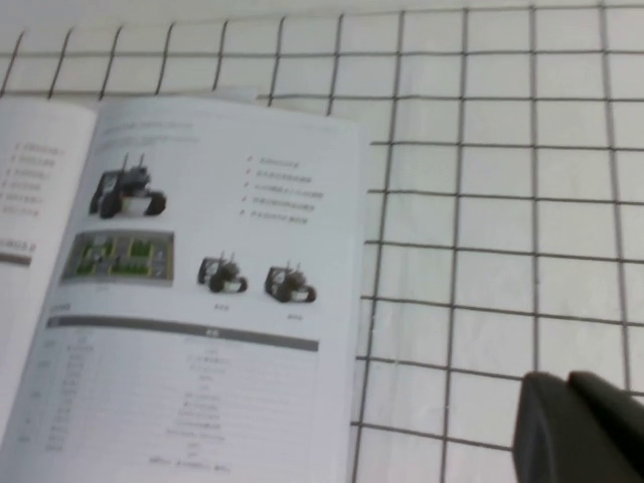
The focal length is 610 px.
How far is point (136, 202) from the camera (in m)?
0.42
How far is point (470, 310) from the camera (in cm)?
38.8
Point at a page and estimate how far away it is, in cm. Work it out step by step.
Location: (190, 302)
Edge pixels: (51, 283), (358, 304)
Apparent size = sqrt((358 - 51)^2 + (304 - 283)^2) = 308 px
Actual size: about 20.7 cm
Depth = focal length * actual size / apparent size = 610 * 20.7 / 308 = 41.0 cm
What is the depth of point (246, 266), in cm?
39.8
